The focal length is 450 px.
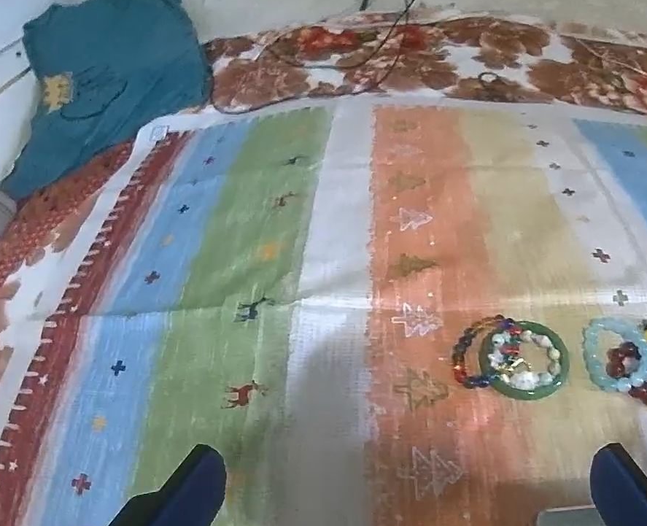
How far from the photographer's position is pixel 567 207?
17.80 inches

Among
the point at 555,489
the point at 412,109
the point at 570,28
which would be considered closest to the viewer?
the point at 555,489

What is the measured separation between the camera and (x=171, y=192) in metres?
0.581

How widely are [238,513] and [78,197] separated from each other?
563 millimetres

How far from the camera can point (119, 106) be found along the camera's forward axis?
729 millimetres

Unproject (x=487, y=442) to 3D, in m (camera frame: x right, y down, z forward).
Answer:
(0.113, 0.125, 0.280)

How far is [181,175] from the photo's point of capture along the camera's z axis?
24.07 inches

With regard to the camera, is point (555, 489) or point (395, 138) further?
point (395, 138)

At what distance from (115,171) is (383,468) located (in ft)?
2.034

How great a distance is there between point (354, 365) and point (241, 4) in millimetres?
925

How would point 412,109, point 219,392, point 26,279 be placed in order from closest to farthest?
point 219,392 < point 26,279 < point 412,109

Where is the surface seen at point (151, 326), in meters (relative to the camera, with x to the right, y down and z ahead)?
(-0.168, 0.055, 0.407)

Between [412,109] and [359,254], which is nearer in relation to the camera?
[359,254]

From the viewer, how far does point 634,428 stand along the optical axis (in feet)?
0.852

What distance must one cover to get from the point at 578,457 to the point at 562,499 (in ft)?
0.119

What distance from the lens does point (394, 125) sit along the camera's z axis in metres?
0.618

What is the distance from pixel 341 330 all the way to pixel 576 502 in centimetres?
22.9

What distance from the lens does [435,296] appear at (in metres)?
0.386

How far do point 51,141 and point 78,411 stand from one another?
0.580 m

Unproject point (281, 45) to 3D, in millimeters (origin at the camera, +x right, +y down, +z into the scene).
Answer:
(-105, -466, 883)

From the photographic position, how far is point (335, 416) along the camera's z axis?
1.027ft

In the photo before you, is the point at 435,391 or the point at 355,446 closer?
the point at 355,446

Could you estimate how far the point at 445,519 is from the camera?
24.3 centimetres
